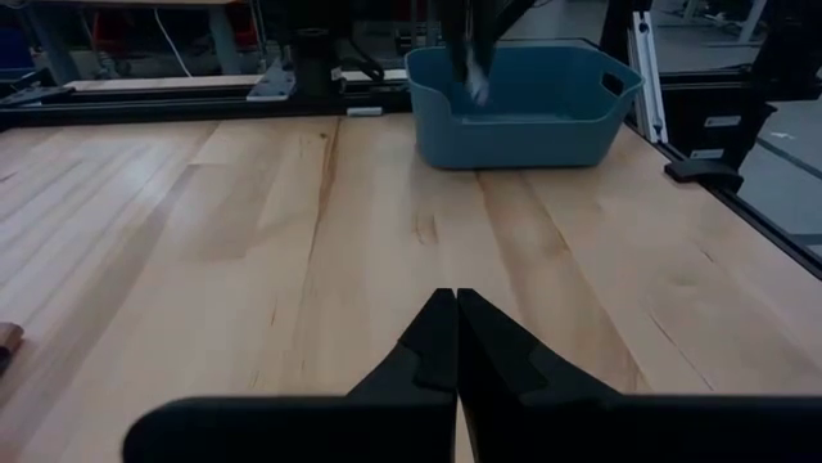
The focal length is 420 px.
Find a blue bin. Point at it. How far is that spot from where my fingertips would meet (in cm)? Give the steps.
Where the fingertips would meet: pixel (452, 308), depth ~ 11.0 cm
Blue bin: pixel (520, 108), depth ~ 46.9 cm
Ahead = object depth - fingertip depth = 46.9 - 11.0 = 35.9 cm
Right of the fingertips ~ 11.0 cm
Down from the fingertips ~ -16.2 cm
Distance = sqrt(ahead**2 + right**2 + down**2) = sqrt(35.9**2 + 11.0**2 + (-16.2)**2) = 40.9 cm
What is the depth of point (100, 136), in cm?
46.4
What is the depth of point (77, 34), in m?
2.809
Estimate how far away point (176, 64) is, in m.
2.590
